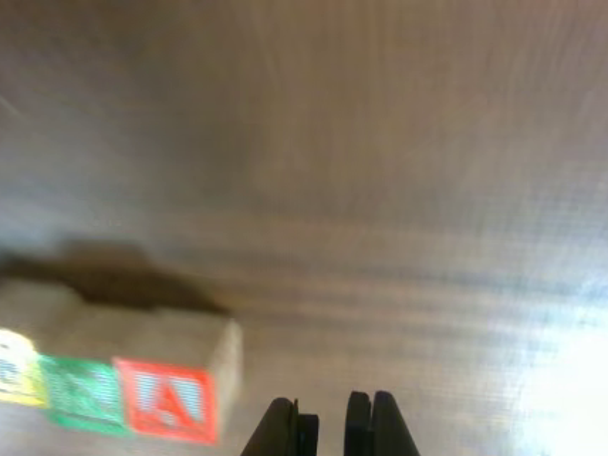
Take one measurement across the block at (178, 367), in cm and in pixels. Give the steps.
Actual size ≈ 4.1 cm
Opposite edges: (167, 436), (187, 311)
Size in the image = √((187 - 167)² + (436 - 311)²) = 127 px
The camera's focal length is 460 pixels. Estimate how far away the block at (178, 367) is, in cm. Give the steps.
Distance from the camera = focal length · actual size / size in the image = 460 · 4.1 / 127 = 14.9 cm
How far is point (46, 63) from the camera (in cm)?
13.3
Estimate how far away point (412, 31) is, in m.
0.117
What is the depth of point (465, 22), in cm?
11.4
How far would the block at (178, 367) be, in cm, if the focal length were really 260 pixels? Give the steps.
Distance from the camera = focal length · actual size / size in the image = 260 · 4.1 / 127 = 8.4 cm
